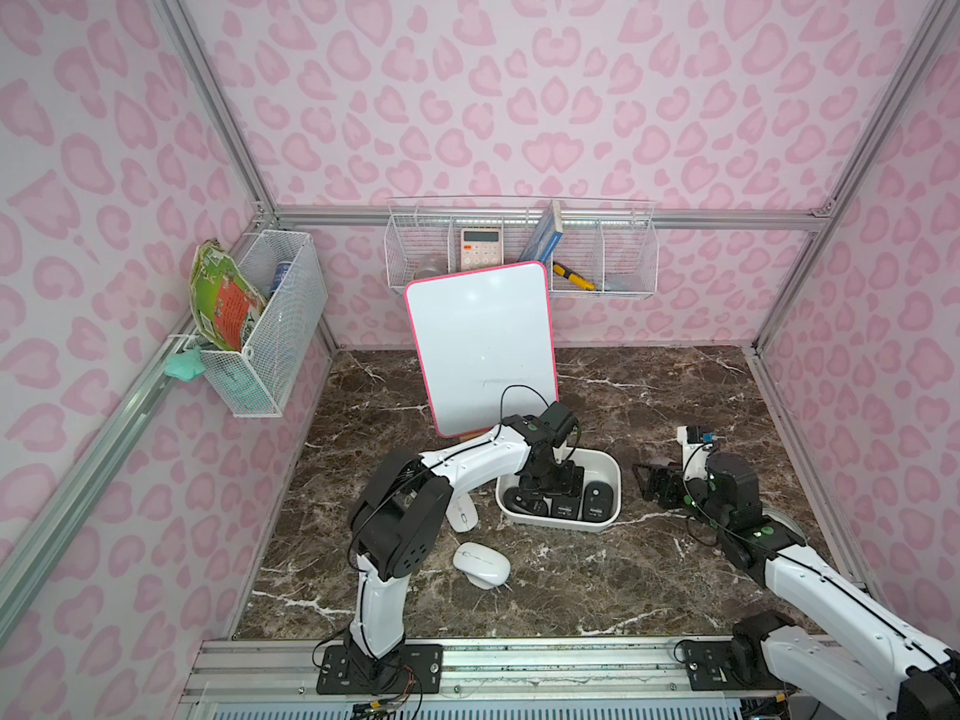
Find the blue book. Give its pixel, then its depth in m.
(545, 238), 0.892 m
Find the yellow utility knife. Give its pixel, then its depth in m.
(576, 279), 1.001 m
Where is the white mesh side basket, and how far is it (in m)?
(260, 380), 0.747 m
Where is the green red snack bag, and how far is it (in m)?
(225, 302), 0.756 m
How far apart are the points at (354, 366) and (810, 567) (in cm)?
106.4
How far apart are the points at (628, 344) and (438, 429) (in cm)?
59.5
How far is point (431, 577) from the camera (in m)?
0.849
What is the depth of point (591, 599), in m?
0.822
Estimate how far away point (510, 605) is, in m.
0.817
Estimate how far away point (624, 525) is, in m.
0.914
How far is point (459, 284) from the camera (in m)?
0.843
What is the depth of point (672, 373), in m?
1.172
